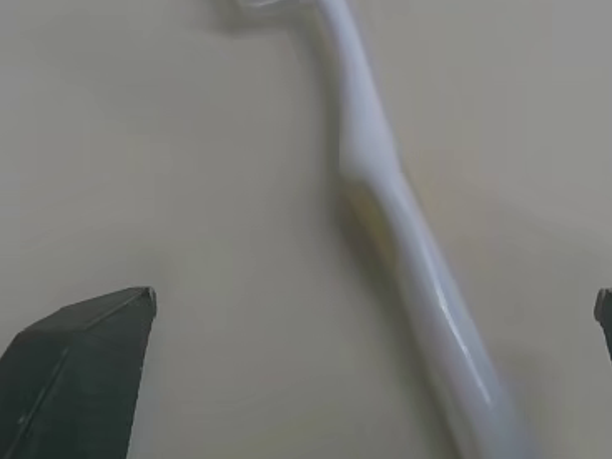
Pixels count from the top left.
Prompt: Estimate the camera's range to the toothbrush at (406,270). [centimeters]
Response: It's about 11.0 centimetres away.

Prompt: how far away is the spot at pixel (358,140) from the camera in this shot
[centimeters]
Response: The camera is 12.0 centimetres from the spot at pixel (358,140).

Prompt: Quick one: the spot at pixel (59,389) or the spot at pixel (438,356), which is farther out from the camera?
Response: The spot at pixel (438,356) is deeper.

Prompt: Estimate the camera's range to the spot at pixel (479,227). [centimeters]
Response: Roughly 11.5 centimetres.

Prompt: Which is the closer of the two, the spot at pixel (98,411) or the spot at pixel (296,117)?
Response: The spot at pixel (98,411), it seems.

Prompt: please estimate depth for the spot at pixel (281,281)
[centimeters]
Response: Close to 11.2 centimetres.

Prompt: Can you estimate how far the toothbrush at (406,270) is from the spot at pixel (358,140) in centimeters?
Response: About 2.6 centimetres, straight-line.

